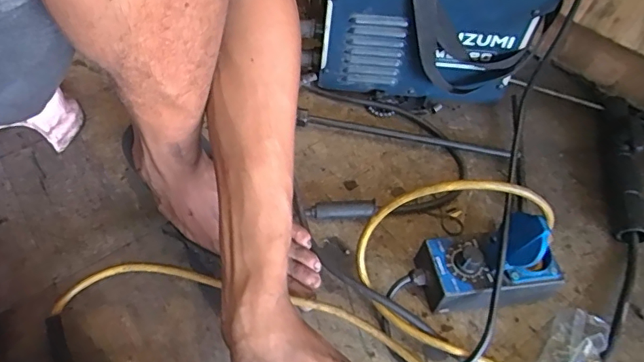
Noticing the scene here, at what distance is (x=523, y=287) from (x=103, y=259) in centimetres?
41.1

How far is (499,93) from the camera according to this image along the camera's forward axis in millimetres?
659

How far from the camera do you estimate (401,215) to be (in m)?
0.56

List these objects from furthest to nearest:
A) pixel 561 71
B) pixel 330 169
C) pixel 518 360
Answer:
pixel 561 71, pixel 330 169, pixel 518 360

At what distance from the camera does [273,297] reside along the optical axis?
1.022 ft

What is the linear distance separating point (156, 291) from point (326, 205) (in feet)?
0.64

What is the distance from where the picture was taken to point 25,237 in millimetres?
501

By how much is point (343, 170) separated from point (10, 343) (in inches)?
15.11

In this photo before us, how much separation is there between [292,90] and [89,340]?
308mm

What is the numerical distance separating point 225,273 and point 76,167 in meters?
0.33

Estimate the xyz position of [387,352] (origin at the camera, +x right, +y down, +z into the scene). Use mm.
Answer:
(59, 157, 467)

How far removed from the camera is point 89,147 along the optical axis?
0.57 metres

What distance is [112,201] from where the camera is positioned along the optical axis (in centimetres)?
53.4

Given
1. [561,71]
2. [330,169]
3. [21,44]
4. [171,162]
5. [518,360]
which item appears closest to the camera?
[21,44]

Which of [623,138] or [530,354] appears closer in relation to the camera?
[530,354]

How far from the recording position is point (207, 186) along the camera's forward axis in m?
0.44

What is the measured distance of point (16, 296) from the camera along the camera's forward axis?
0.46 m

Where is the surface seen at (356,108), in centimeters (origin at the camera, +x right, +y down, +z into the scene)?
(4.4, -9.7, 65.1)

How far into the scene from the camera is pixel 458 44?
1.968 ft

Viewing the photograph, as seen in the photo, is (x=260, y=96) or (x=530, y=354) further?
(x=530, y=354)

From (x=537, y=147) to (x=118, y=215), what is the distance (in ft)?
1.67

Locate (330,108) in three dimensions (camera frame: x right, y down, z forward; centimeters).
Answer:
(0.9, -9.5, 64.6)

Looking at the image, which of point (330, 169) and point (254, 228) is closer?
point (254, 228)
